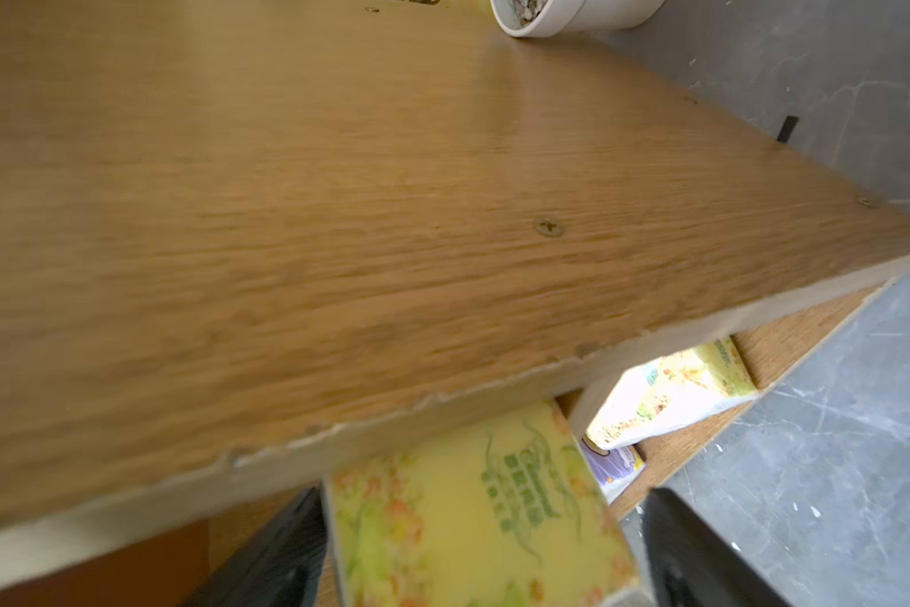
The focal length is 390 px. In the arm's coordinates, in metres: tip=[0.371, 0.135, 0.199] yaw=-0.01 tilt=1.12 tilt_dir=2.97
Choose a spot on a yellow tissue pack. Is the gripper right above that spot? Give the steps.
Yellow tissue pack: pixel (476, 535)
Where the gripper would land: (868, 347)
Offset right in the picture ≈ 0.024 m (measured in the arm's xy plane; from this camera angle, the point appears left of the landing spot)
Offset up in the picture ≈ 0.022 m (measured in the arm's xy plane; from this camera angle, the point appears below the landing spot)
Picture right, in the arm's axes = (cos(yaw), sin(yaw)) = (cos(-0.01), sin(-0.01)) = (1.000, -0.010)
Picture up, in the arm's axes = (-sin(yaw), cos(yaw)) = (0.010, 1.000)
Move = offset right × picture right + offset up × picture up = 0.024 × (1.000, -0.010) + 0.022 × (0.010, 1.000) = (0.024, 0.022) m
New position = tip + move = (0.371, 0.135) + (0.024, 0.022) = (0.395, 0.157) m
Distance to move = √(0.024² + 0.022²) = 0.033 m
Lined up (within 0.02 m)? 0.033 ≥ 0.02, so no
